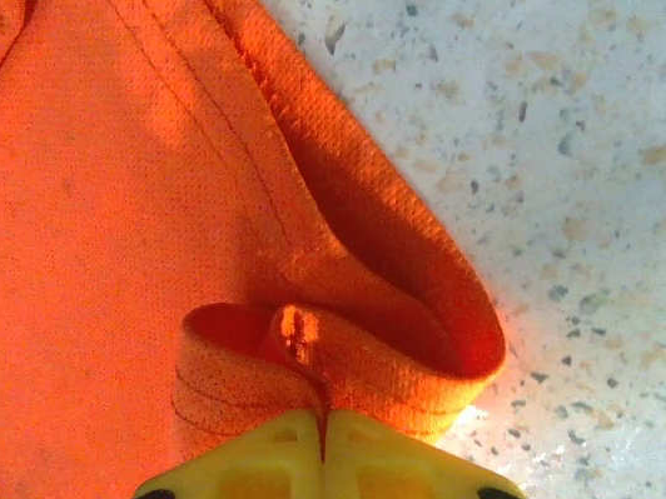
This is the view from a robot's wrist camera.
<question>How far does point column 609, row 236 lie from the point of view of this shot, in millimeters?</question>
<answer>79 mm.</answer>
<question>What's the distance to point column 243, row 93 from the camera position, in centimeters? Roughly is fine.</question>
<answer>9 cm.</answer>
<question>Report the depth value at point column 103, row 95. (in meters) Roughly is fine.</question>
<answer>0.11 m.</answer>
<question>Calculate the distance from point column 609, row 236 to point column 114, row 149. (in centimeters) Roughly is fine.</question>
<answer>10 cm.</answer>
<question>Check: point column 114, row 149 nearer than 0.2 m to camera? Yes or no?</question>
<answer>Yes.</answer>
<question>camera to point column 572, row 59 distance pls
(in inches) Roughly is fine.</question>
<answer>3 in.</answer>
